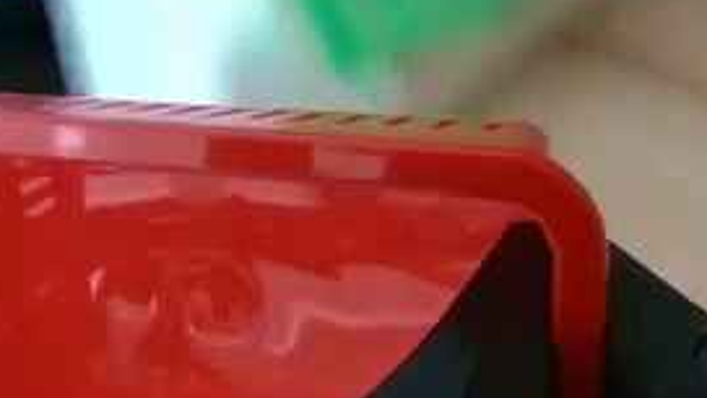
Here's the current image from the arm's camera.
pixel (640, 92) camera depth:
11.3in
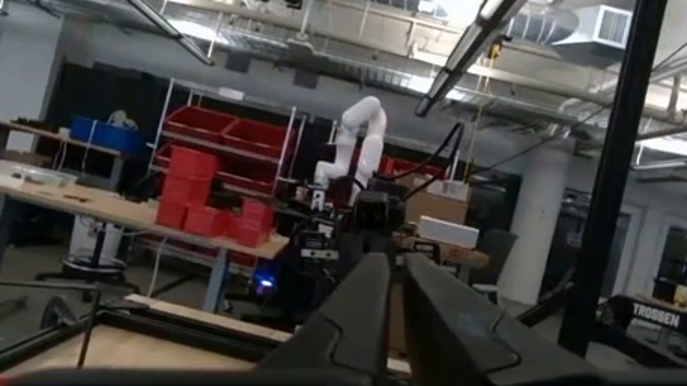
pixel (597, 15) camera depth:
140.3in
